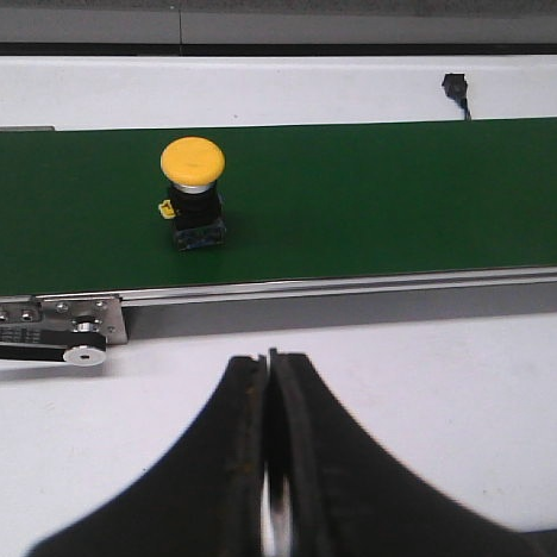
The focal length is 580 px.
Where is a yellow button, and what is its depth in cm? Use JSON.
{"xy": [191, 160], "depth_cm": 34.8}
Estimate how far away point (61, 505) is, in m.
0.368
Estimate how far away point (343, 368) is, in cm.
43.5
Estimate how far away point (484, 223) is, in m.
0.430
